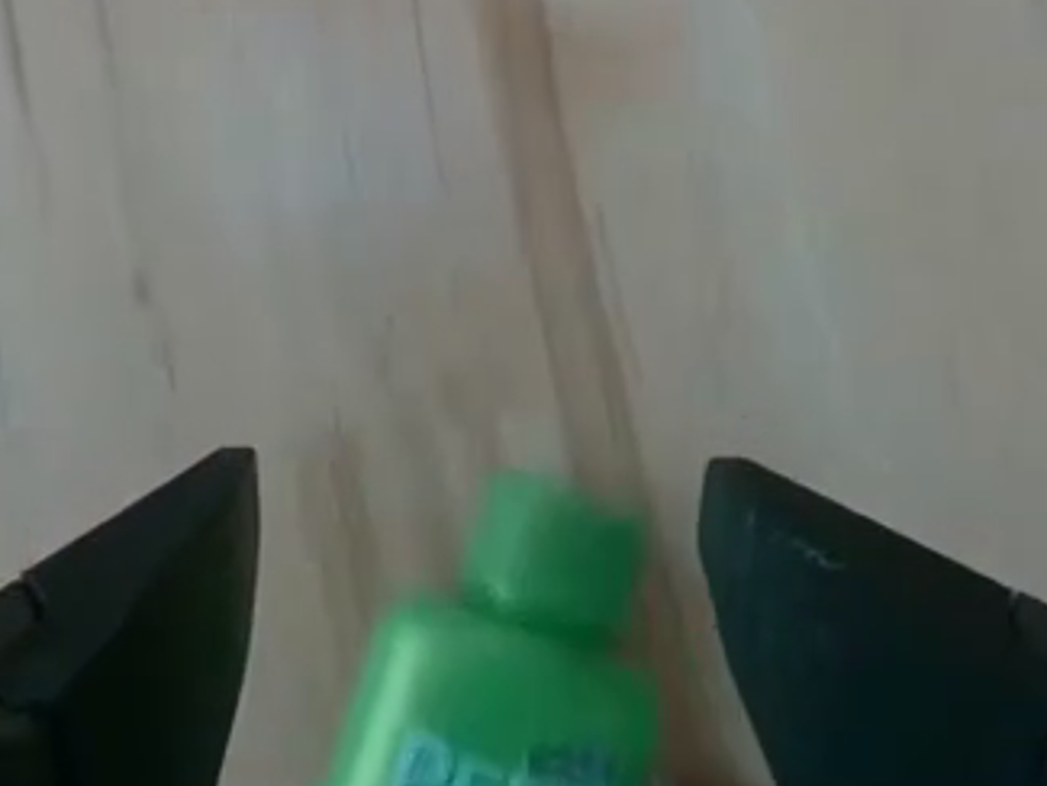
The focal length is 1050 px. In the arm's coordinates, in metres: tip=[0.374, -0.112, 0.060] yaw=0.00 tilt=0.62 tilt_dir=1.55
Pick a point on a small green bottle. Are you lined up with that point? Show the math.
Small green bottle: pixel (484, 713)
Going straight down, the gripper lands at: (460, 544)
Gap right in the picture ≈ 0.002 m
Gap up in the picture ≈ -0.021 m
Picture right, in the arm's axes = (cos(yaw), sin(yaw)) = (cos(0.00), sin(0.00)) = (1.000, 0.000)
Picture up, in the arm's axes = (-sin(yaw), cos(yaw)) = (0.000, 1.000)
Move = gap right * picture right + gap up * picture up = 0.002 * (1.000, 0.000) + (-0.021) * (0.000, 1.000) = (0.002, -0.021) m
Target = tip + move = (0.374, -0.112) + (0.002, -0.021) = (0.376, -0.133) m
Length of the move = sqrt(0.002^2 + (-0.021)^2) = 0.021 m
Lined up (within 0.02 m)? 0.021 >= 0.02, so no
